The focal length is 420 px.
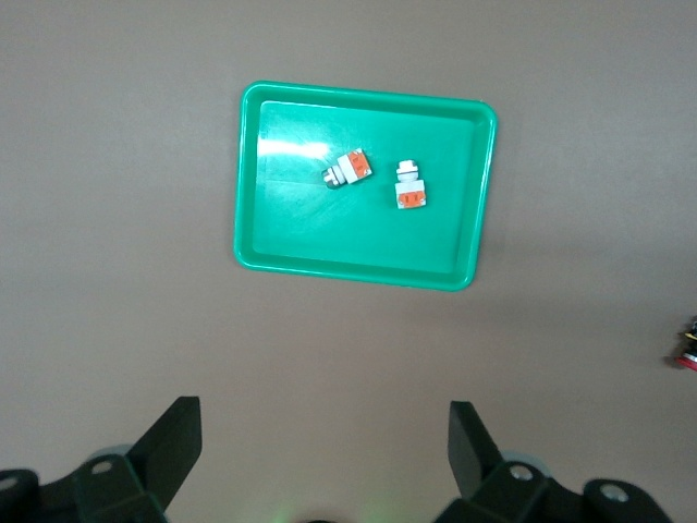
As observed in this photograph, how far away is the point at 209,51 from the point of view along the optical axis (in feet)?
1.857

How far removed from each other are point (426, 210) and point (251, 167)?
0.826ft

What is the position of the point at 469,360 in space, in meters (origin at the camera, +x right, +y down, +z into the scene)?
(0.177, 0.141, 0.632)

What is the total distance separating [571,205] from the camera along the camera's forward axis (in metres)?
0.583

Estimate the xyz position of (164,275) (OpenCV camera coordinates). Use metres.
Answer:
(-0.279, 0.013, 0.628)

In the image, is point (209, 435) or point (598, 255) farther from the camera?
point (209, 435)

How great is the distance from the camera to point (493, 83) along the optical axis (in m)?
0.558

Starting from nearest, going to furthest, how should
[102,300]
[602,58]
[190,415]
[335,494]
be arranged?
[190,415]
[602,58]
[102,300]
[335,494]

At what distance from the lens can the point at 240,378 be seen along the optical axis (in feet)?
2.145

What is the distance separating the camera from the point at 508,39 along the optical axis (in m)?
0.547

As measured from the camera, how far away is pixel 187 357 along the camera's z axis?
651 millimetres

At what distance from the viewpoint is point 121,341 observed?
0.650m

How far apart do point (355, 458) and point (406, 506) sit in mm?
120

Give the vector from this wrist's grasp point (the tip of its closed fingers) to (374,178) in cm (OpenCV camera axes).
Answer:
(4.1, -18.5, 42.5)

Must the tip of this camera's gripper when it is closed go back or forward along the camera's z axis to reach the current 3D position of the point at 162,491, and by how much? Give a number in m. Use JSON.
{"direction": "back", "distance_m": 0.041}

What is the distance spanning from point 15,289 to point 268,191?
42.4 cm

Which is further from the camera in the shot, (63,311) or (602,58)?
(63,311)

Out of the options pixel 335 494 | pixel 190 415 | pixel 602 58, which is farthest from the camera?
pixel 335 494

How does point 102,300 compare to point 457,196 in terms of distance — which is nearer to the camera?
point 457,196

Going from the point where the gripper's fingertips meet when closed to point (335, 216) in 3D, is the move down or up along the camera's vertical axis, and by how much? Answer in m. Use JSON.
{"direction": "up", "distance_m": 0.133}

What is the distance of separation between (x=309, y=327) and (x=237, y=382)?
0.147 metres

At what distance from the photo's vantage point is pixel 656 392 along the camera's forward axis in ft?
2.067

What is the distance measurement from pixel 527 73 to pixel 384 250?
0.988 ft

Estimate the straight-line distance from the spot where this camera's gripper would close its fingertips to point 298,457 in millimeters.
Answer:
572

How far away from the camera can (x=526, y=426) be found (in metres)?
0.649

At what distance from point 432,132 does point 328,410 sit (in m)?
0.440

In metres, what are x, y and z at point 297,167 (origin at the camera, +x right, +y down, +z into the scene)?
(-0.076, -0.138, 0.590)
